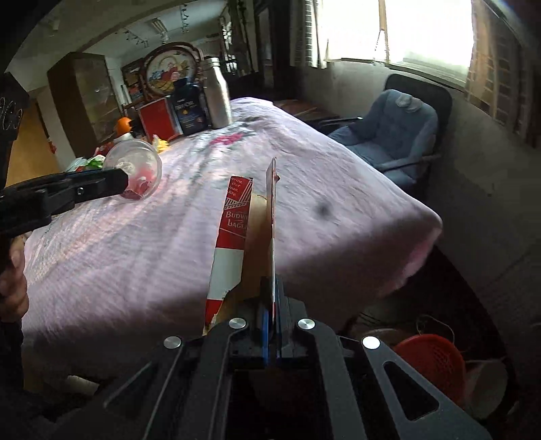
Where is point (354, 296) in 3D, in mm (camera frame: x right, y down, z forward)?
(100, 80, 229)

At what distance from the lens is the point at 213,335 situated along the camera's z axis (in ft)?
0.227

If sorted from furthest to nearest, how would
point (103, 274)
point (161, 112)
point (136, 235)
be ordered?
point (161, 112)
point (136, 235)
point (103, 274)

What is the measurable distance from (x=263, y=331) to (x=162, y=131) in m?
0.646

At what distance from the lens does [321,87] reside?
1.306 meters

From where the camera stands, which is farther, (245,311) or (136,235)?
(136,235)

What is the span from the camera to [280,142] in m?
0.367

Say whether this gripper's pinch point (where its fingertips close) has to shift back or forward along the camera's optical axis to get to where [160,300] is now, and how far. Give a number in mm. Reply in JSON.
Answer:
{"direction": "forward", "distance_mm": 41}

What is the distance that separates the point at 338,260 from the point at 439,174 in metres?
0.941

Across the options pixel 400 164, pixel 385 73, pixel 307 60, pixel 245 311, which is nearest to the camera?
pixel 245 311

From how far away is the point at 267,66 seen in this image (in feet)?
5.298

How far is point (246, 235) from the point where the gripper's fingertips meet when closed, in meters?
0.038

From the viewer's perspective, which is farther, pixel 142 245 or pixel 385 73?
pixel 385 73

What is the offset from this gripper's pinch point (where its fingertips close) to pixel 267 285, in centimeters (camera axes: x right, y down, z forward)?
(-0.3, -0.8, -2.5)

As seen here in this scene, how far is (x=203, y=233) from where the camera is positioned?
22.5cm

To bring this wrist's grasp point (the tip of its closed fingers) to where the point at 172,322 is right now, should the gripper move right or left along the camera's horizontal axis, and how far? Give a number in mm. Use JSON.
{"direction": "left", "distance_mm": 93}

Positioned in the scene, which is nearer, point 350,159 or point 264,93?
point 350,159

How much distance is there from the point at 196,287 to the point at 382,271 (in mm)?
210

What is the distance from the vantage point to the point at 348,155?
11.38 inches

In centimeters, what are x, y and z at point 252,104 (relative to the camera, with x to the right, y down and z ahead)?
(-6.7, -44.4, 63.8)

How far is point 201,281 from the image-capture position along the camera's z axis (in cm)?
18.1

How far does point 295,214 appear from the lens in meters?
0.226

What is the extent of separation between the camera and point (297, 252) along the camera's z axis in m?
0.193

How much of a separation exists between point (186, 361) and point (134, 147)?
1.140ft

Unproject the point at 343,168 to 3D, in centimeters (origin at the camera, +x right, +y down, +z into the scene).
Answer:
(10.0, -8.6, 27.0)

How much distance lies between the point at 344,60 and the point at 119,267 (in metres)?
1.419

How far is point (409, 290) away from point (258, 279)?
3.511 feet
